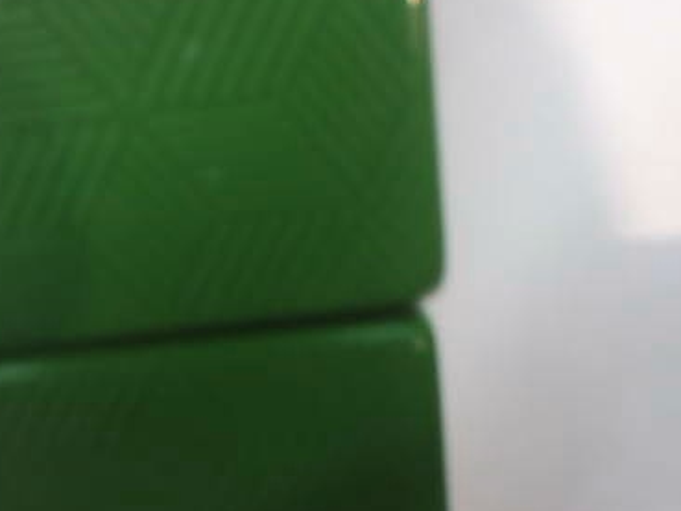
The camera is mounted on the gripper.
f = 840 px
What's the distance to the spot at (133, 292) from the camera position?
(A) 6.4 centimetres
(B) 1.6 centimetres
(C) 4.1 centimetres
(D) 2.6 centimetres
A
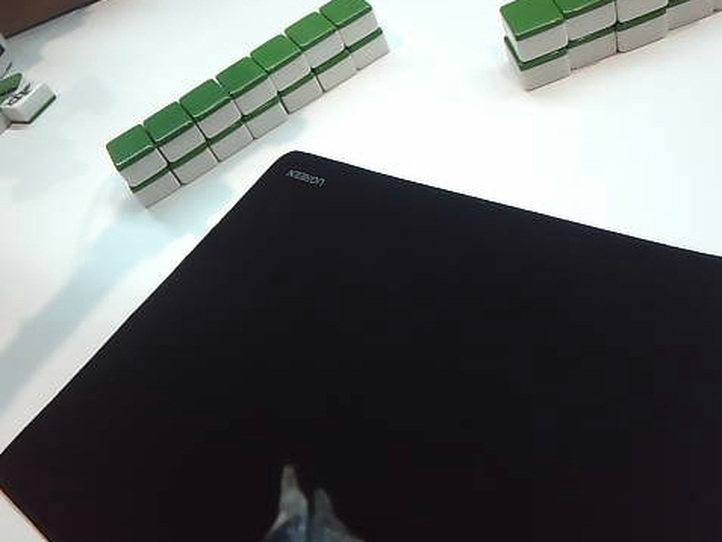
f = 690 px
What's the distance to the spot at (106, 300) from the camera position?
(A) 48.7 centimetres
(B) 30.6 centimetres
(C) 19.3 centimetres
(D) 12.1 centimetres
A
